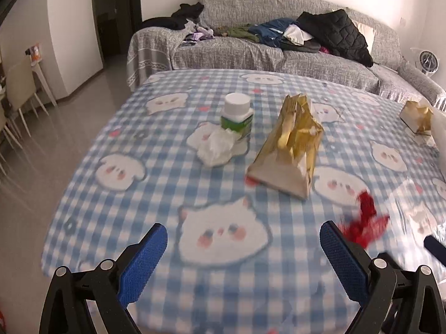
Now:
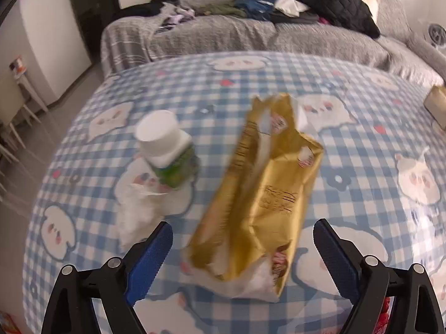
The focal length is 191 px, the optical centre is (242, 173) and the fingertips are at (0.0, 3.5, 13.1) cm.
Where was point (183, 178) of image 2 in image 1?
[243, 136]
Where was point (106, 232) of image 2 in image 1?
[181, 166]
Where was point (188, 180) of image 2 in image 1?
[245, 138]
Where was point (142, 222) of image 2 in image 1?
[228, 149]
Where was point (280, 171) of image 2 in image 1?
[300, 135]
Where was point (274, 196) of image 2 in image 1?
[299, 146]
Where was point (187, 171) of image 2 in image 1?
[246, 131]
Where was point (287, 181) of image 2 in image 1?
[305, 140]
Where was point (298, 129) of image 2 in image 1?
[310, 114]
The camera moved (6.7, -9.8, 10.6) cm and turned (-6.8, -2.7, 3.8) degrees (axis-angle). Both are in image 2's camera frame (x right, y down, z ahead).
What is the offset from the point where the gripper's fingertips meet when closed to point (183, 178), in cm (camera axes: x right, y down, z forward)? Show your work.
Match in image 1: (243, 136)
Lens distortion: small
With the camera's turn undone = (243, 136) rotated by (6.8, 2.7, -3.8) degrees = (249, 111)
Parallax in y = 111 − 178 = -67 px
Pixels from centre = 111 − 173 = -62 px
Depth = (focal length × move down − pixels from centre × move ahead) ÷ parallax = (191 × (-9.8) − (-62) × 10.6) ÷ (-67) = (-1871.8 − (-657.2)) ÷ (-67) = -1214.6 ÷ (-67) = 18.1 cm
Right of the camera ≈ -5.8 cm
Down from the camera ≈ 0.5 cm
From the fingertips = (right, down, depth) − fingertips = (-5.8, 0.5, 18.1) − (0.0, 3.5, 13.1) = (-5.8, -3.0, 5.0) cm
Between the fingers? no
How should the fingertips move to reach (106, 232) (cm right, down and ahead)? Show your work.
Match in image 1: (181, 166)
Lens distortion: too large to triangulate
Depth ≈ 15.5 cm
Right of the camera ≈ -14.3 cm
Down from the camera ≈ 6.2 cm
From the fingertips = (right, down, depth) − fingertips = (-14.3, 6.2, 15.5) − (0.0, 3.5, 13.1) = (-14.3, 2.7, 2.4) cm
Between the fingers? no
